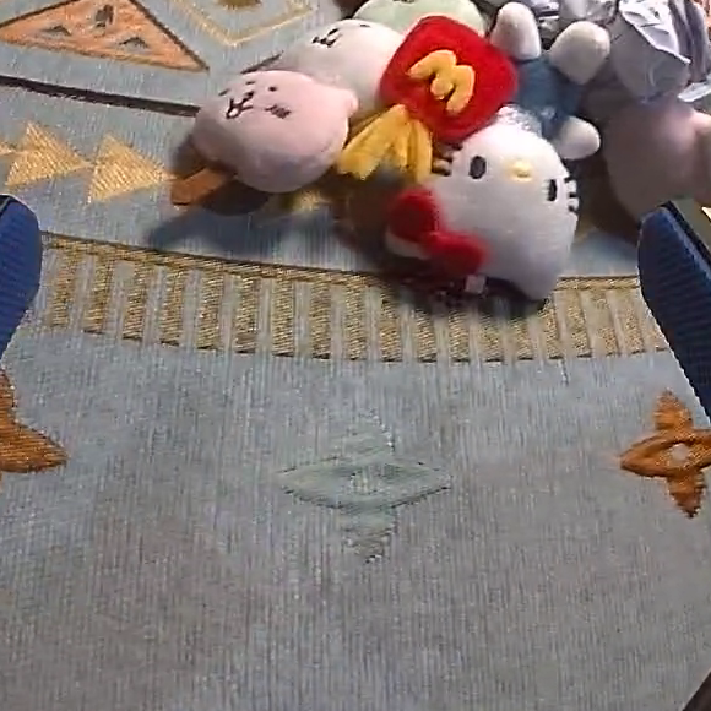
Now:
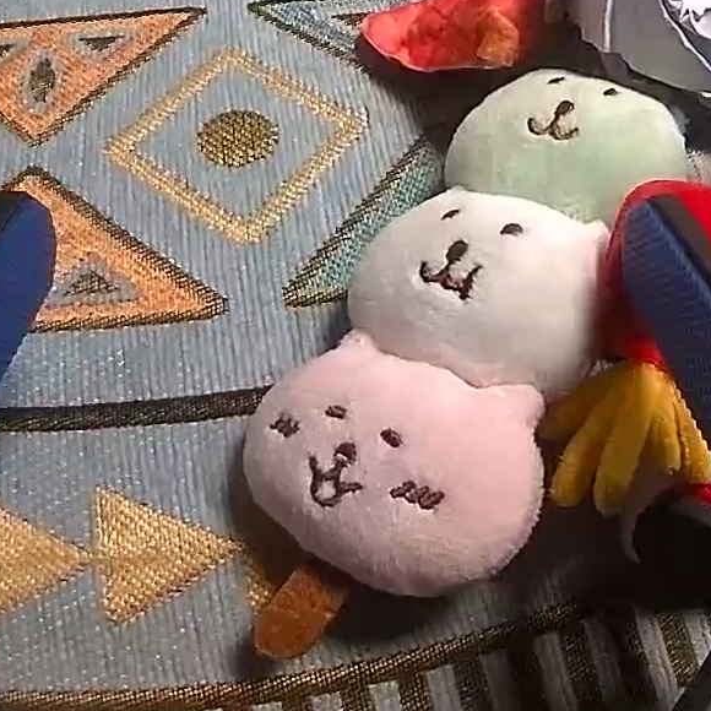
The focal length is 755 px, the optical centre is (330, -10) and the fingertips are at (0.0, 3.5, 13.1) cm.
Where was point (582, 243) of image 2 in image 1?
[394, 40]
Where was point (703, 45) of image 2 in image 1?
out of view
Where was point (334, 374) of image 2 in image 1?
[257, 69]
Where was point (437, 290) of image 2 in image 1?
[318, 45]
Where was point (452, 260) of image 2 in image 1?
[330, 34]
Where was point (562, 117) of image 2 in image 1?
out of view
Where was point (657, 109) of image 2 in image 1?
[465, 1]
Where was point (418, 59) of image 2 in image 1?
out of view
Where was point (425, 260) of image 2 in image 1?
[319, 30]
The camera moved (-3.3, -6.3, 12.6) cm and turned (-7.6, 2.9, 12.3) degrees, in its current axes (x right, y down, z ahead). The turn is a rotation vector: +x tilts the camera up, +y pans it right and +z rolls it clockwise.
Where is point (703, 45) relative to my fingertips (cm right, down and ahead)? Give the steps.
Same point in image 1: out of view, so can't triangulate
Estimated depth ≈ 13.8 cm
Right of the camera ≈ 7.5 cm
Down from the camera ≈ 1.1 cm
From the fingertips = (right, down, depth) - fingertips = (7.5, 1.1, 13.8) - (0.0, 3.5, 13.1) = (7.5, -2.4, 0.7) cm
Between the fingers? no
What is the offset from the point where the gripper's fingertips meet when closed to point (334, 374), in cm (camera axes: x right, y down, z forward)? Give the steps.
Same point in image 1: (257, 69)
Lens distortion: too large to triangulate
Estimated depth ≈ 11.1 cm
Right of the camera ≈ 0.1 cm
Down from the camera ≈ 6.2 cm
From the fingertips = (right, down, depth) - fingertips = (0.1, 6.2, 11.1) - (0.0, 3.5, 13.1) = (0.1, 2.7, -2.0) cm
Between the fingers? no
